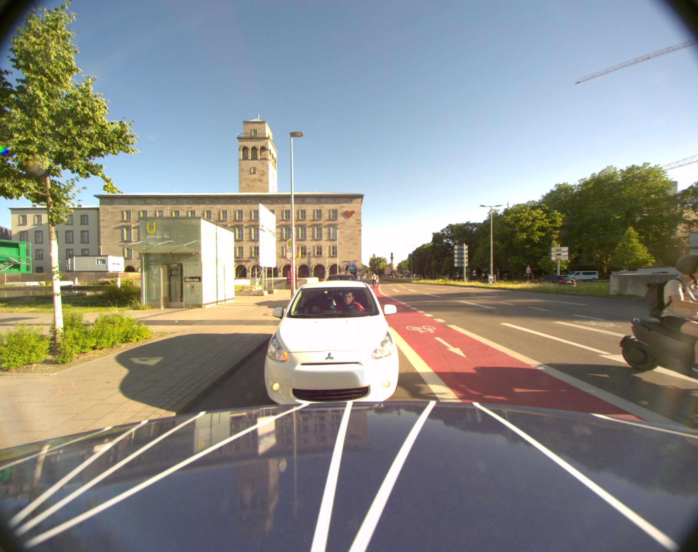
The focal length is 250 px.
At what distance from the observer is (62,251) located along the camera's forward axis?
5828cm

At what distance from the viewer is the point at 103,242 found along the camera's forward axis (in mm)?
55009

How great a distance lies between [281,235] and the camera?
183 feet

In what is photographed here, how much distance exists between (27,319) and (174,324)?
6.08 m

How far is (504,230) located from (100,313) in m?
62.1

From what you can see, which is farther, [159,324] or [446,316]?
[446,316]

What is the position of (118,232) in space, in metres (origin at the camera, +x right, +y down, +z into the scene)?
(-52.12, -10.42, 54.98)

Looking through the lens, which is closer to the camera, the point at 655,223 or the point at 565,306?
the point at 565,306

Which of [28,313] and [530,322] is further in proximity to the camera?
[28,313]

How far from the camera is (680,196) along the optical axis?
51.1 metres

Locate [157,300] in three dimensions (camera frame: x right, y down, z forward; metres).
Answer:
(-8.90, 1.00, 11.30)

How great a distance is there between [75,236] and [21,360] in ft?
268

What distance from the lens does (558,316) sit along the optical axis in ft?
28.8

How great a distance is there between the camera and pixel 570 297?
14.2 meters

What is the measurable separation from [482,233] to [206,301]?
74.0m

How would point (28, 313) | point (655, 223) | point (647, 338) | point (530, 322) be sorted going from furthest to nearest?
1. point (655, 223)
2. point (28, 313)
3. point (530, 322)
4. point (647, 338)

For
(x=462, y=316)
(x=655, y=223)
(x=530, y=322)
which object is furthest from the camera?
(x=655, y=223)

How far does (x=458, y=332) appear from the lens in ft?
22.5

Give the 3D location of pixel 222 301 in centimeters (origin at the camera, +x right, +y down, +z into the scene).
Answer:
(-690, 122, 1327)

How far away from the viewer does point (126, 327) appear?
5861 millimetres

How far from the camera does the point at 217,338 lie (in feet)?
21.0

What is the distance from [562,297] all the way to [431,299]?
7372 mm

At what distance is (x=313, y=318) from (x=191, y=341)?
3.68 meters
